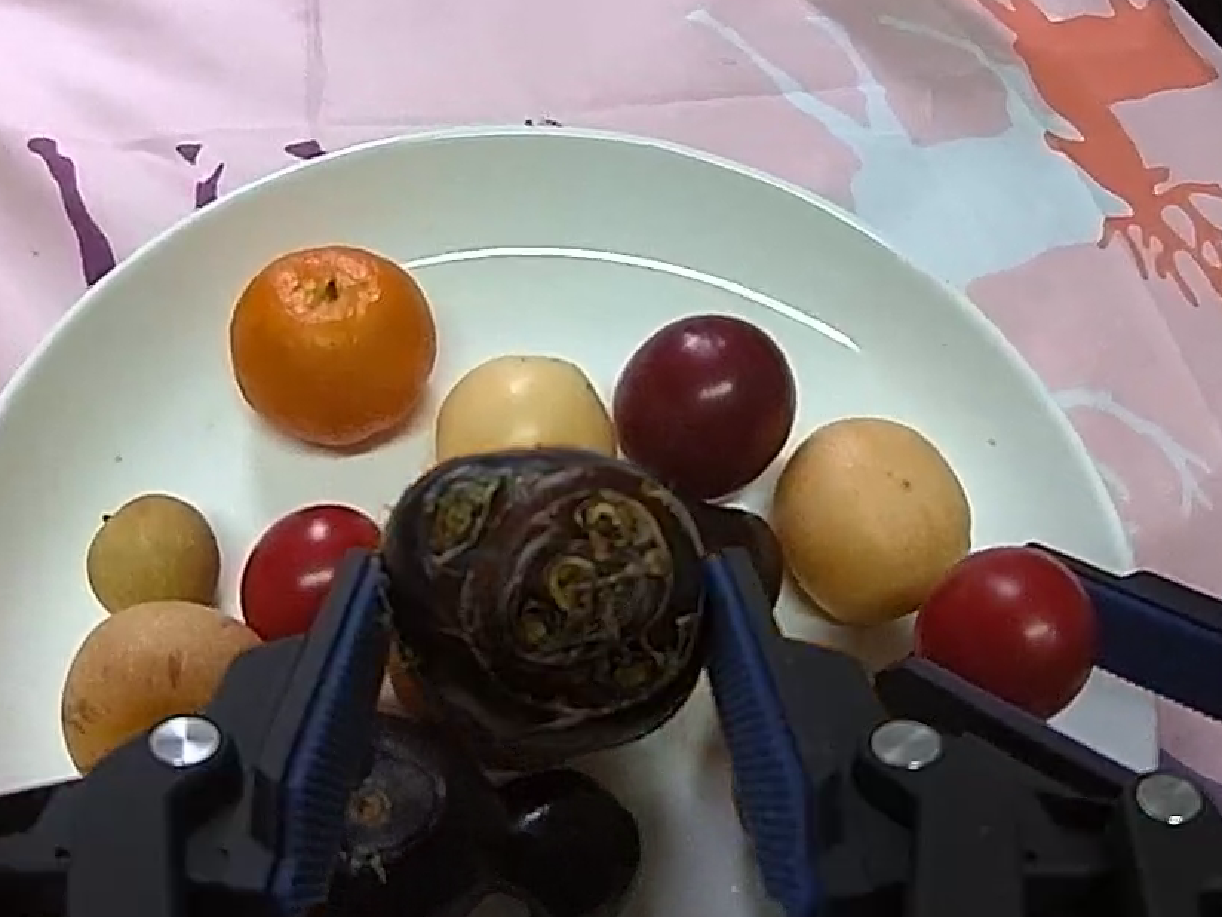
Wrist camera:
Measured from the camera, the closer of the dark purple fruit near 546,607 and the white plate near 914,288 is the dark purple fruit.
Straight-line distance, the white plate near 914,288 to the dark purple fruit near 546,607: 14.9 centimetres.
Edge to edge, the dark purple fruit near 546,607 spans 3.9 centimetres.
